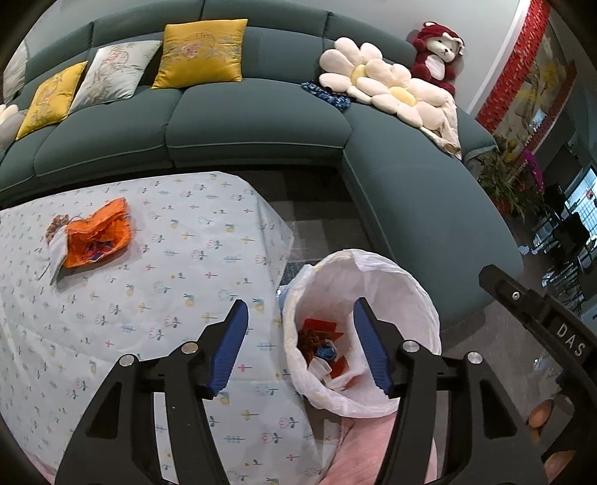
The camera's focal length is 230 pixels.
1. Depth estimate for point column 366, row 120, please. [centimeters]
87.7 cm.
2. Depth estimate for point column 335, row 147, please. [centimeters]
85.8 cm.
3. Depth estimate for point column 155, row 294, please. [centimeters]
27.5 cm.
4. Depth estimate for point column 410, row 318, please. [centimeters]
36.5 cm.
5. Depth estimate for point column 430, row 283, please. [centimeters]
51.6 cm.
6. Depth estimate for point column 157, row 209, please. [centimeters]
35.5 cm.
